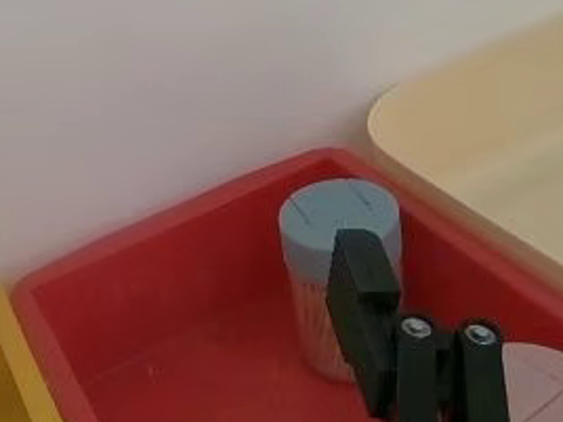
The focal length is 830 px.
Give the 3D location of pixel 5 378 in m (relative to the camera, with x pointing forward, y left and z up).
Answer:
(0.364, 0.125, -0.077)

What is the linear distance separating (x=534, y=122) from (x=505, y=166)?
0.032 metres

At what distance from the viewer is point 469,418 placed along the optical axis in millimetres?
145

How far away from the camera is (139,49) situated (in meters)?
0.363

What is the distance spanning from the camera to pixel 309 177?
424mm

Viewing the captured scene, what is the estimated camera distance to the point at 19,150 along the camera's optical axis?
13.81 inches

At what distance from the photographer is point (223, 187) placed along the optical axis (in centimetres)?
41.9

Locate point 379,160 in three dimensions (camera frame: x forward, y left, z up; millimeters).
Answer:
(412, -45, 24)

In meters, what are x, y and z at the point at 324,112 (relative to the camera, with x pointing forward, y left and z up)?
(0.436, -0.021, 0.051)

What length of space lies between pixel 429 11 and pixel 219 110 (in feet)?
0.416

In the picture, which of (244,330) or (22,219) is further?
(244,330)

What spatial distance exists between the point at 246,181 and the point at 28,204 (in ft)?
0.367

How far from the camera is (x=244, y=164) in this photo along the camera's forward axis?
0.423m

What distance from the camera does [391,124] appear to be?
0.443m

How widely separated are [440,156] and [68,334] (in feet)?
0.734

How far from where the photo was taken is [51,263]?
383 millimetres

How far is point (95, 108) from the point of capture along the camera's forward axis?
364 millimetres

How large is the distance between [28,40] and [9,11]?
15 mm

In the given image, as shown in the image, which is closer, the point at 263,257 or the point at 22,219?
the point at 22,219

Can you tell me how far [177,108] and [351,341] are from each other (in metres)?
0.244
